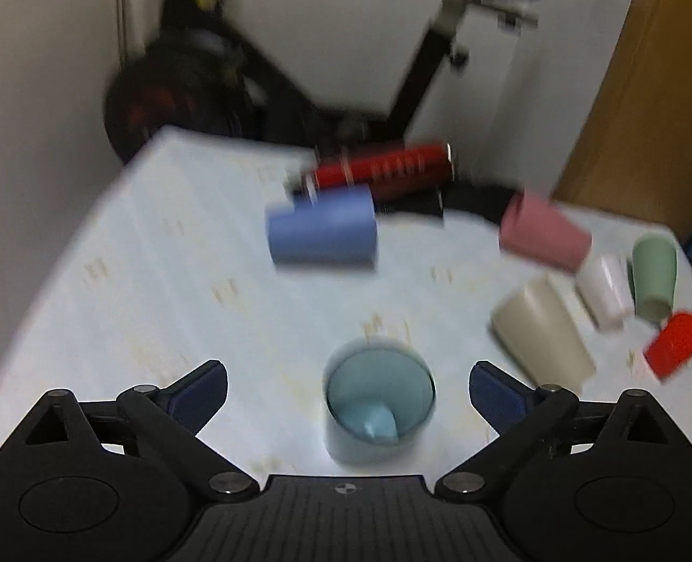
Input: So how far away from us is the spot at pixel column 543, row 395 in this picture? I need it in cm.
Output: Close to 10 centimeters.
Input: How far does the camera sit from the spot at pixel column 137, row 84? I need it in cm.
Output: Roughly 79 centimeters from the viewpoint.
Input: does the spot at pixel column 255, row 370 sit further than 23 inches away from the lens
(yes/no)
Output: no
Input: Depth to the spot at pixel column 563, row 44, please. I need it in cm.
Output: It's roughly 59 centimeters from the lens.
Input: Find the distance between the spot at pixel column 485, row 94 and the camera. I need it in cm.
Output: The camera is 101 centimeters from the spot at pixel column 485, row 94.
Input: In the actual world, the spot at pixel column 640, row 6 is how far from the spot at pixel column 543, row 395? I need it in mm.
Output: They're about 579 millimeters apart.
